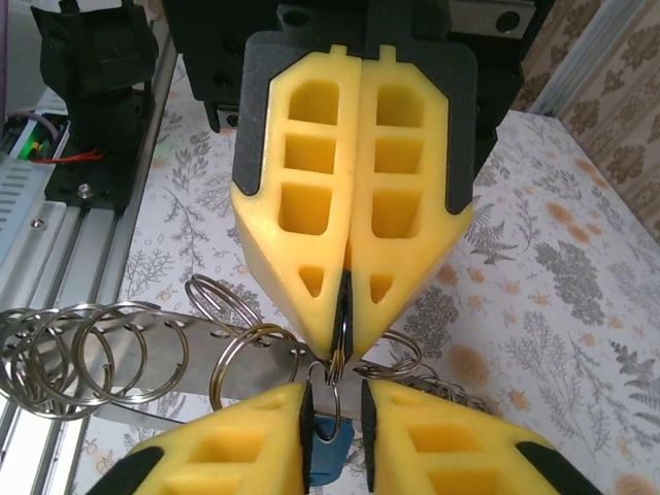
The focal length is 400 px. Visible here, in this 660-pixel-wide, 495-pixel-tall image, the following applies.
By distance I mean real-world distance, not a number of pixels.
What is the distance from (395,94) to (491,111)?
0.186ft

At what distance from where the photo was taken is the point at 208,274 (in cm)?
36.9

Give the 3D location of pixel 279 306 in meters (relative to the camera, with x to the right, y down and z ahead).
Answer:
(-0.012, 0.014, 0.093)

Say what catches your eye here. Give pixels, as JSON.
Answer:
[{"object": "blue key", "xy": [332, 459]}, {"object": "flat strip", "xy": [124, 345]}]

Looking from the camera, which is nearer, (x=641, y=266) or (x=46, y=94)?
(x=46, y=94)

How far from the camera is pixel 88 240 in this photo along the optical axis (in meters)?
0.361

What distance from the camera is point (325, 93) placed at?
9.1 cm

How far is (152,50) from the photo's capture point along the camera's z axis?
0.367 metres

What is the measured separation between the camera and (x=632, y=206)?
0.674m

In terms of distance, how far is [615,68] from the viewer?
2.370ft

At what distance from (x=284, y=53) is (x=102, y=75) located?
33.4 centimetres

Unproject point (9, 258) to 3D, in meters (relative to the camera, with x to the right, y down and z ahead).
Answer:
(-0.268, 0.009, 0.330)

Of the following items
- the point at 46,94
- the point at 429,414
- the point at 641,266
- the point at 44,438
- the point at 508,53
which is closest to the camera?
the point at 429,414

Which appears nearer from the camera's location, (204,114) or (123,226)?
(123,226)

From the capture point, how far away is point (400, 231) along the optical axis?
94 mm

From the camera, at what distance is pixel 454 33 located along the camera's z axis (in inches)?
4.55

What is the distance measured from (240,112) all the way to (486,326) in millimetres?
386

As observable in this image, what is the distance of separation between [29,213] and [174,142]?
0.553 feet
